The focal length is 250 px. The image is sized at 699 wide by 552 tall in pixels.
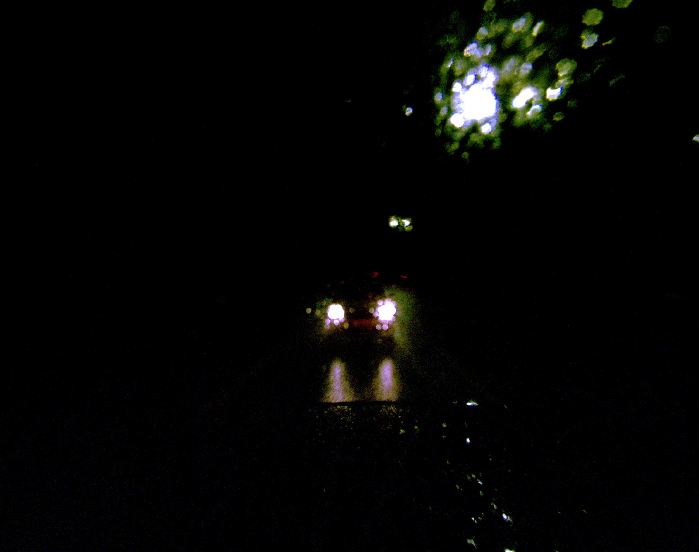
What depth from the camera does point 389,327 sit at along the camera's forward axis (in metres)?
5.42

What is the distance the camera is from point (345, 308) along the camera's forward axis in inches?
235

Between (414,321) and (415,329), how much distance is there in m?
1.25

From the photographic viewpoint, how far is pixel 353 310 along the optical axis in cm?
545

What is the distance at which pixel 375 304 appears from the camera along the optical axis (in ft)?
19.7

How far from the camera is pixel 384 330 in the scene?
214 inches

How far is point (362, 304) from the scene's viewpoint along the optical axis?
5.34 metres

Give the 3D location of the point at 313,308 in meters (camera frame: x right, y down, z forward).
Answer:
(-1.88, 1.51, 12.40)

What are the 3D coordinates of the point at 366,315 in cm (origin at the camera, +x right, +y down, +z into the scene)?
(36, 83, 548)

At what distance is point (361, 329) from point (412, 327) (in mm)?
2725

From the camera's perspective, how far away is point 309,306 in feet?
43.4

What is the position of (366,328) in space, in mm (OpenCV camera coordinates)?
(347, 1090, 5366)

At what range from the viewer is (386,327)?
545 centimetres

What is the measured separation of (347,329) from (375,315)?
0.76 meters

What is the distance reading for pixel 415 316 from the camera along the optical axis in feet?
30.9

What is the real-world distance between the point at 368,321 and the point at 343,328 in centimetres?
62
